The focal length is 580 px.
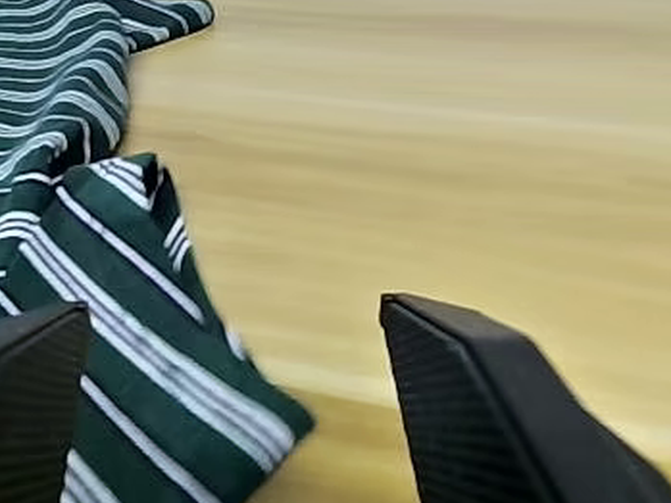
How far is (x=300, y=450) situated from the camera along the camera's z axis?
0.137 metres

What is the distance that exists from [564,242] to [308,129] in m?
0.102

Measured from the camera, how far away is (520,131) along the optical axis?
0.241m

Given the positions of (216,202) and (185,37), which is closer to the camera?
(216,202)

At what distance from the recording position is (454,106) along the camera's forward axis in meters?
0.254

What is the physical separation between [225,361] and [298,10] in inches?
9.30

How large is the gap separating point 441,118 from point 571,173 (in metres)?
0.054

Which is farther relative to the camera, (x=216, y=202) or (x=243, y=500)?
(x=216, y=202)

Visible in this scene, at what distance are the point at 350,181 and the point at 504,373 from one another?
0.149 meters

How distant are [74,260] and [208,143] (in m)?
0.083

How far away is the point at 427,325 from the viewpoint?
0.085 m

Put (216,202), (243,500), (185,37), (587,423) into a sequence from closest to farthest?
1. (587,423)
2. (243,500)
3. (216,202)
4. (185,37)

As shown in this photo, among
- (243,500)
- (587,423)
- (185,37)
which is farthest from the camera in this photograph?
(185,37)

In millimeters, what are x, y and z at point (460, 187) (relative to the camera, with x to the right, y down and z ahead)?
(44, -23, 215)

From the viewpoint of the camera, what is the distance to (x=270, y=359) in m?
0.156

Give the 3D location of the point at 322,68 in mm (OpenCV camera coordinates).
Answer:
(-7, -86, 273)

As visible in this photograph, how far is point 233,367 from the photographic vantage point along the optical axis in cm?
14.3

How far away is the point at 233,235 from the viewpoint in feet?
0.620

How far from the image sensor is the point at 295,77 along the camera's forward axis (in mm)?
266

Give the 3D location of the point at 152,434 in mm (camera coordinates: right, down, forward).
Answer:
(-42, 42, 130)

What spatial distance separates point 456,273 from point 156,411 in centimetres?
9.8

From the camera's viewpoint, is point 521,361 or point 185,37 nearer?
point 521,361

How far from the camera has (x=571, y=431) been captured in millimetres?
64
